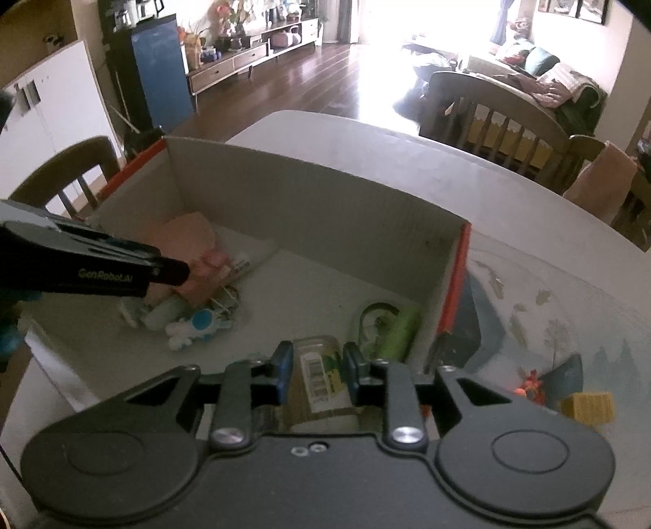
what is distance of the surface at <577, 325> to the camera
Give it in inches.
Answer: I'd estimate 10 in.
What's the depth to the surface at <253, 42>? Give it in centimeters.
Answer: The camera is 231 cm from the surface at <253, 42>.
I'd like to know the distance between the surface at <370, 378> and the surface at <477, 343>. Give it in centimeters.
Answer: Close to 20 cm.
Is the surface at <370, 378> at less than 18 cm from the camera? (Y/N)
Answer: Y
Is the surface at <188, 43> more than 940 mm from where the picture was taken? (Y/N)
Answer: Y
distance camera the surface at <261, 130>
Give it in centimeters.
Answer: About 45 cm.
